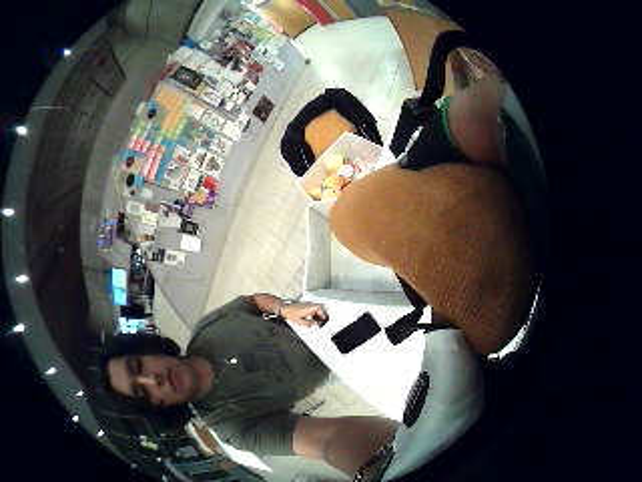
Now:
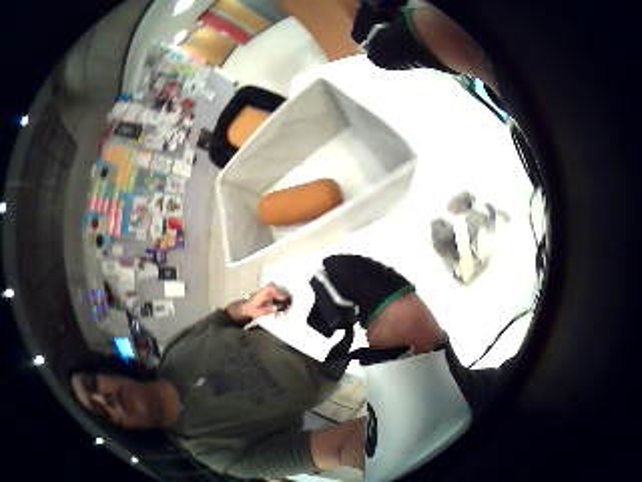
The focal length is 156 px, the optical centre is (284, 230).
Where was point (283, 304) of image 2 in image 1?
[323, 321]
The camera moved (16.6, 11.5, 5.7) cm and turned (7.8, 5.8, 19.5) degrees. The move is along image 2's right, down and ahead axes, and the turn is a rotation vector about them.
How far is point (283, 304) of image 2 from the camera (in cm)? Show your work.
In image 1: (323, 321)
Lens distortion: too large to triangulate
Depth by eye ≈ 36.2 cm
